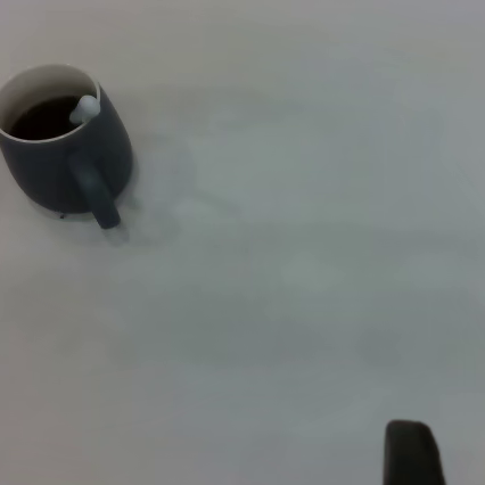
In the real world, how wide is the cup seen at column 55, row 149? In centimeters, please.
9.2
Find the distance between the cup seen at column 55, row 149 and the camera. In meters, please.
0.499
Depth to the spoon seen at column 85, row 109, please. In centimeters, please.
50.5
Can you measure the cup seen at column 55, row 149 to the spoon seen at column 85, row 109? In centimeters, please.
3.7
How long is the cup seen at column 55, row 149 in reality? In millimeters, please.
135
